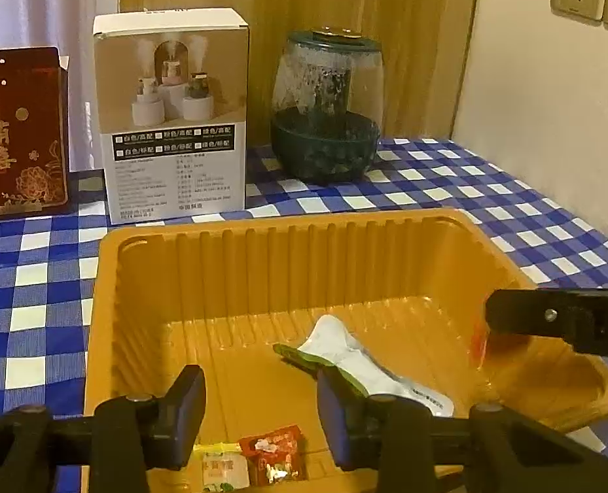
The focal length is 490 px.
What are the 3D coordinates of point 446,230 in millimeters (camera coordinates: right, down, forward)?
(111, -13, 369)

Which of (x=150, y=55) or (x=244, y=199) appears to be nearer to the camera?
(x=150, y=55)

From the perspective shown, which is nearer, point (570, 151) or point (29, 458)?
point (29, 458)

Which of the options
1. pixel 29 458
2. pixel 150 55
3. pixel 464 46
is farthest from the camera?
pixel 464 46

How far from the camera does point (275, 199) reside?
1.672ft

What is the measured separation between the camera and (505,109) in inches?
25.66

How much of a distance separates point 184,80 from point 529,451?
0.39 metres

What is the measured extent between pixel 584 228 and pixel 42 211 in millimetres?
612

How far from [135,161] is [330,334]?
0.779 ft

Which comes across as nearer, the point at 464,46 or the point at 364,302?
the point at 364,302

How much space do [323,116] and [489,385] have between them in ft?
1.04

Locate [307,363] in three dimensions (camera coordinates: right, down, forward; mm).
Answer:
(3, 71, 294)

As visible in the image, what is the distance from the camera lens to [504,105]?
65.1cm

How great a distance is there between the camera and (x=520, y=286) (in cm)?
30.1

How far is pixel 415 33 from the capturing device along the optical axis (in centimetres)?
63.2

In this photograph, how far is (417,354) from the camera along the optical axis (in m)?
0.33

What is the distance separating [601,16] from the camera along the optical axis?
0.47 meters

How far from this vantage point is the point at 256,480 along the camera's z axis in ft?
0.73

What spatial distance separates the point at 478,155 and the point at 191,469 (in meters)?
0.63

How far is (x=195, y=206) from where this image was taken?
18.08 inches

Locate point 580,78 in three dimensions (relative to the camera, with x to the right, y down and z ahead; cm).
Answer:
(35.6, -21.3, 52.3)

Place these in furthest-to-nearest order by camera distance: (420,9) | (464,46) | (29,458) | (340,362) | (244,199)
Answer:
(464,46) → (420,9) → (244,199) → (340,362) → (29,458)

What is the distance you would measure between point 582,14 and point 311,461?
58.9cm
